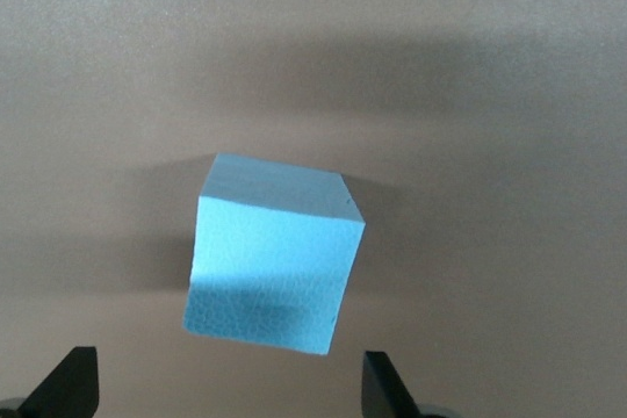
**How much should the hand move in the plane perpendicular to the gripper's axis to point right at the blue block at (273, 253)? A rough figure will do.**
2 centimetres right and 5 centimetres up in the gripper's own frame.

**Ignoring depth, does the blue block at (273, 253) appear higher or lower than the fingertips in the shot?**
The blue block at (273, 253) is higher in the shot.

